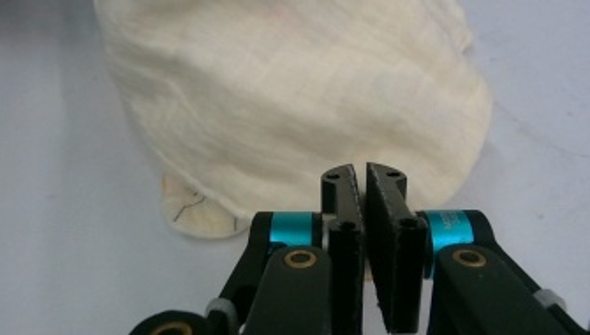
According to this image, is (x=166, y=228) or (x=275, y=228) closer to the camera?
(x=275, y=228)

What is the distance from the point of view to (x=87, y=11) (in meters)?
0.291

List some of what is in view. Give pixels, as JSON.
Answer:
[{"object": "cloth", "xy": [300, 85]}]

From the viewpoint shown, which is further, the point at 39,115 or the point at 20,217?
the point at 39,115

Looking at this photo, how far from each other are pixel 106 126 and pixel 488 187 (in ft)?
0.645

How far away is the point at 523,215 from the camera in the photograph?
15.4 cm

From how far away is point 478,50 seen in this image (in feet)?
0.727

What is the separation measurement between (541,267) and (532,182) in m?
0.041

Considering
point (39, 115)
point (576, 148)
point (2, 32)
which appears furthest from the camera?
point (2, 32)

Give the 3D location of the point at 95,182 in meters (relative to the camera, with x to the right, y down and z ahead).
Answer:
(-0.096, 0.007, 0.191)

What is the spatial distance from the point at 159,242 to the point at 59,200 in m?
0.060

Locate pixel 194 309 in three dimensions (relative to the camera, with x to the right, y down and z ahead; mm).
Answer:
(-38, 54, 146)

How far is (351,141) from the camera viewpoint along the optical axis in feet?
0.457

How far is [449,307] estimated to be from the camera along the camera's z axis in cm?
6.1

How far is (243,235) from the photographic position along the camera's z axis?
0.164 meters

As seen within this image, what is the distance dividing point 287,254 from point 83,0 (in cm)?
31.2

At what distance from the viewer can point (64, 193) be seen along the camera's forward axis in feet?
0.621

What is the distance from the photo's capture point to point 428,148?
0.142 meters
